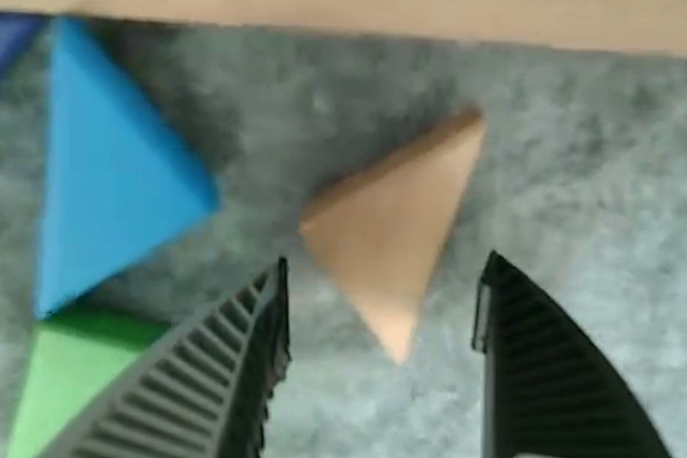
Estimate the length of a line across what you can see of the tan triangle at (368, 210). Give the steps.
Real size ≈ 2.3 cm
Endpoints: (320, 193), (447, 239)
Size in pixels = √((447 - 320)² + (239 - 193)²) = 135 px
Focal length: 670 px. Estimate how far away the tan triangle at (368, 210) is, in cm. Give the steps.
Distance = focal length · real size / size in pixels = 670 · 2.3 / 135 = 11.4 cm
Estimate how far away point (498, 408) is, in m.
0.086
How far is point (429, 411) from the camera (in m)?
0.135
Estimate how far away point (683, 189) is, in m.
0.123
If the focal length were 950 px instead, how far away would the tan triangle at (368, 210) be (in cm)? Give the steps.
Distance = focal length · real size / size in pixels = 950 · 2.3 / 135 = 16.2 cm
